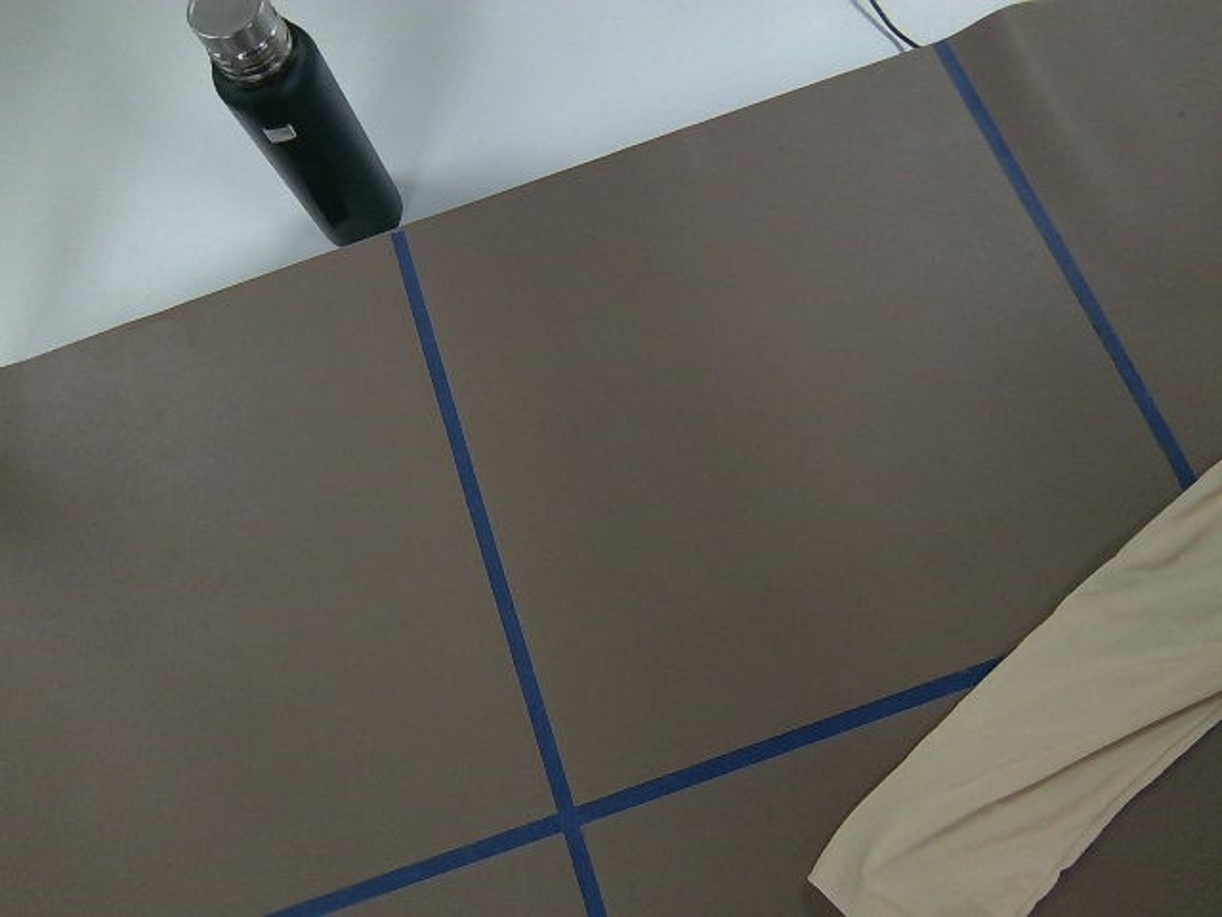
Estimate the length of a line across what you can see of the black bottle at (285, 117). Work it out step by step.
True size ≈ 6.8 cm
Edges: (250, 137), (338, 87)
Apparent size = √((338 - 250)² + (137 - 87)²) = 101 px
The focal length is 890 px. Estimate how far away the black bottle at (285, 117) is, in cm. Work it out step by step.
Distance = focal length · true size / apparent size = 890 · 6.8 / 101 = 59.9 cm
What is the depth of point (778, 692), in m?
0.502
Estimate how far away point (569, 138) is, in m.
0.741
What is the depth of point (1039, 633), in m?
0.494
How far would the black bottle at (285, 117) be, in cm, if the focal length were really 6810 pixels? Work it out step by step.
Distance = focal length · true size / apparent size = 6810 · 6.8 / 101 = 458.5 cm
